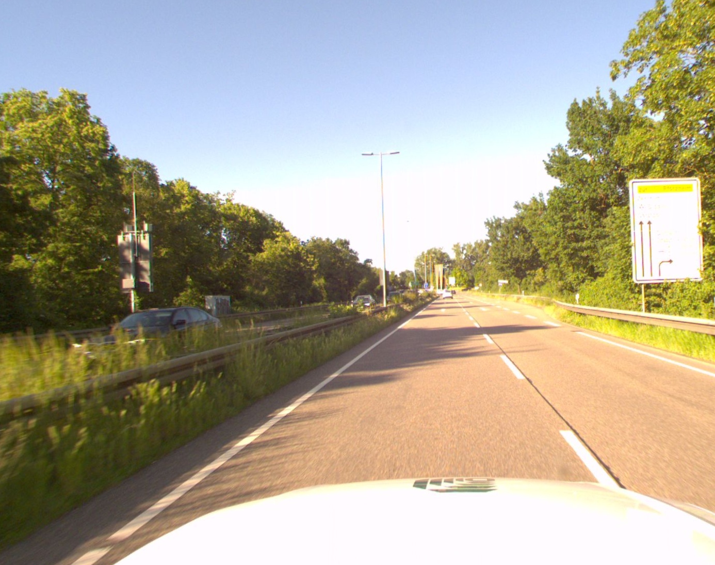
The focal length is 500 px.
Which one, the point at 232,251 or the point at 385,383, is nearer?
the point at 385,383

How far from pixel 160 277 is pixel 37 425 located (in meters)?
29.6

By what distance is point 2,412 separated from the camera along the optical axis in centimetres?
457

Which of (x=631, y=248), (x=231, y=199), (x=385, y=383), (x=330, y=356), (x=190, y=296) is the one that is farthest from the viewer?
(x=231, y=199)

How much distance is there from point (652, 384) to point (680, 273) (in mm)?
9273

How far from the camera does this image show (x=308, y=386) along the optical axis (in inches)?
332

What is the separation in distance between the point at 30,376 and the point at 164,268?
29875 millimetres

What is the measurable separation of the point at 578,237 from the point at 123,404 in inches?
1444

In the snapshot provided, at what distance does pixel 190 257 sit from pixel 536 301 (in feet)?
97.0

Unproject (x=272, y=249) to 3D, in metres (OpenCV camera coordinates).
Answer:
(-9.08, -3.72, 60.46)

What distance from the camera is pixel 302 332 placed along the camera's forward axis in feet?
43.2

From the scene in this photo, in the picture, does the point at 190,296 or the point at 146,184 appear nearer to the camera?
the point at 146,184

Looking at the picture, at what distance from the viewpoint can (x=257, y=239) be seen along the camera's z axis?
72.8 meters

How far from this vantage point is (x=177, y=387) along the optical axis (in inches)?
244

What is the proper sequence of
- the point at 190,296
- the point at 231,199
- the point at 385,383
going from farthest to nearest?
1. the point at 231,199
2. the point at 190,296
3. the point at 385,383

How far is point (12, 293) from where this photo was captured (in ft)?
74.6

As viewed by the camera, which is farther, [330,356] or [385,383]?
[330,356]

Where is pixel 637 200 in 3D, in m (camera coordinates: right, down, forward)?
(8.76, -2.54, 14.33)

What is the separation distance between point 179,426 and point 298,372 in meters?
3.85

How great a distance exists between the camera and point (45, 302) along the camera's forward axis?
85.4 feet

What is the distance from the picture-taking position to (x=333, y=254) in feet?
263

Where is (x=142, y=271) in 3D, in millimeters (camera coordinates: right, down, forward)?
(-10611, -553, 28165)

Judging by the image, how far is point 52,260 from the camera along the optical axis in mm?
31243
